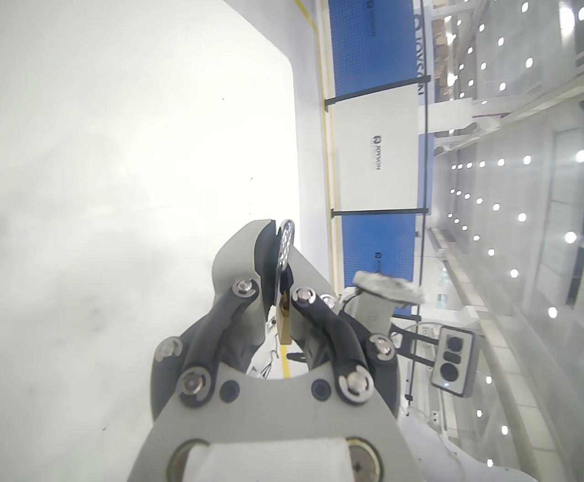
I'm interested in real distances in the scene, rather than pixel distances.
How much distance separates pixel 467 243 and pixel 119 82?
26.609 ft

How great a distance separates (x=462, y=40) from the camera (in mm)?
4474

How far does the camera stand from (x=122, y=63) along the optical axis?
7.82 inches

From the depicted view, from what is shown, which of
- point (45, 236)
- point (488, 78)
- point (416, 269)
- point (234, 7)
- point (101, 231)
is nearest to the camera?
point (45, 236)

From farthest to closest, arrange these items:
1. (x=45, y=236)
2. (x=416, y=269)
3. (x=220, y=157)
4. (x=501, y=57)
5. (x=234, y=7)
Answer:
(x=501, y=57)
(x=416, y=269)
(x=234, y=7)
(x=220, y=157)
(x=45, y=236)

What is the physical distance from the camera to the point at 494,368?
4.087m

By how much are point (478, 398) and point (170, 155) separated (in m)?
6.737

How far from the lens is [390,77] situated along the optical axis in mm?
2152

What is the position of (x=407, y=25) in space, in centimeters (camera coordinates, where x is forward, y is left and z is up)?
(190.4, -118.7, 206.1)

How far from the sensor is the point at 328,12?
7.255 ft

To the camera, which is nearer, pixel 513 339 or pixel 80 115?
pixel 80 115

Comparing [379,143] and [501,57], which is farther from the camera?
[501,57]

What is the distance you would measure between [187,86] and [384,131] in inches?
105.79

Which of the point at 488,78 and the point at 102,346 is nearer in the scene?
the point at 102,346

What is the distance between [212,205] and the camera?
324 millimetres

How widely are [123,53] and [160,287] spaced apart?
249mm

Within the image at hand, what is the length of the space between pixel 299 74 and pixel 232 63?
2.263m

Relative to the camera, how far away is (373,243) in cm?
290.9

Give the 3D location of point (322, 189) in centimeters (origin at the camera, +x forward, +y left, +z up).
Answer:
(289.8, -52.0, 67.5)

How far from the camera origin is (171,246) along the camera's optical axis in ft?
0.874

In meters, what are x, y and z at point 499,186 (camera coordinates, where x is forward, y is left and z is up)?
(4.950, -5.242, 1.306)

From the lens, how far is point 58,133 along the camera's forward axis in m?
0.162

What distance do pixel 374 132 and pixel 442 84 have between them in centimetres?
459.3
